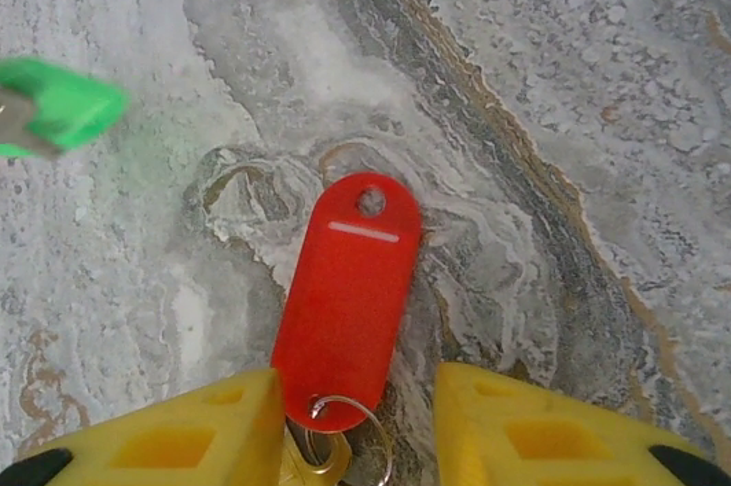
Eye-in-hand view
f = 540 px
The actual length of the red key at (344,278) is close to 4.9 centimeters.
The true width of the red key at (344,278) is 2.2 centimeters.
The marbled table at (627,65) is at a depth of 10.1 centimeters.
